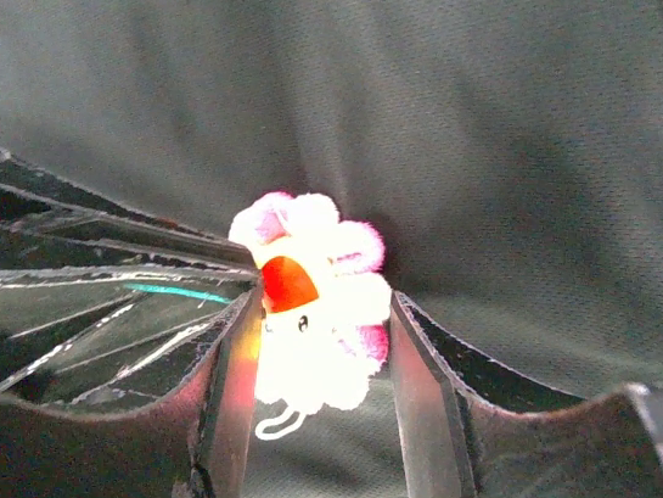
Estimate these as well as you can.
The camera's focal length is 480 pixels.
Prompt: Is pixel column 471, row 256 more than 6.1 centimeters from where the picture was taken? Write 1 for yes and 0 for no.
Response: 1

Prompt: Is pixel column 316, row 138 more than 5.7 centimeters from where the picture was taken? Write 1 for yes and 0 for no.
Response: 1

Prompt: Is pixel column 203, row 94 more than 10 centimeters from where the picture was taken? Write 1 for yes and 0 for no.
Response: 1

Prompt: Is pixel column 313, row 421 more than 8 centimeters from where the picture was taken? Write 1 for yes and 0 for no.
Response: 1

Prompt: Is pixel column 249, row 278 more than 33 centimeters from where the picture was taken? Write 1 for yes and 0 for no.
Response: 0

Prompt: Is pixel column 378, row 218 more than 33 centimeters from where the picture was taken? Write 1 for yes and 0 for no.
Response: 0

